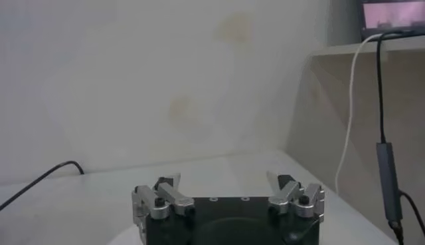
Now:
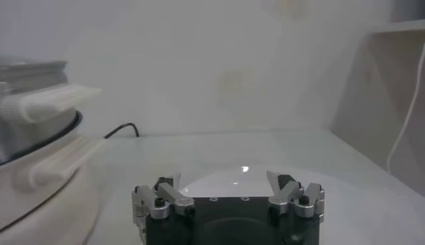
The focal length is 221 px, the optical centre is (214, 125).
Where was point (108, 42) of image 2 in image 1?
[40, 74]
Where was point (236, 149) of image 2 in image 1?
[186, 181]
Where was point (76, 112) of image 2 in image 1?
out of view
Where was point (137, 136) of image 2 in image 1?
[82, 173]
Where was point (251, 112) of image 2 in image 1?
[203, 139]
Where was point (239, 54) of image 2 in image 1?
[185, 82]
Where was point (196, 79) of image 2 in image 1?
[142, 109]
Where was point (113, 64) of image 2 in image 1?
[48, 97]
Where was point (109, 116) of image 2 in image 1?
[45, 155]
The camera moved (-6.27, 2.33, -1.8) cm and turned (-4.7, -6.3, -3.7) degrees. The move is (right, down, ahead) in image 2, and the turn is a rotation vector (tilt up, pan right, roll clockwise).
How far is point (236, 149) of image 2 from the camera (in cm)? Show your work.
In image 1: (186, 181)
Lens distortion: small
Without the rotation = (186, 181) rotated by (4.7, 6.3, 3.7) degrees = (208, 161)
Parallax in x = 208 - 236 = -28 px
Pixels from centre = 208 - 214 = -6 px
Depth = (focal length * move right - pixels from centre * move ahead) / parallax = (221 * (-6.27) - (-6) * (-1.8)) / (-28) = (-1385.67 - 10.8) / (-28) = -1396.47 / (-28) = 49.9 cm
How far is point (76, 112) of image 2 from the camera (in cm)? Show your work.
In image 1: out of view, so can't triangulate
Estimated depth ~ 28.8 cm
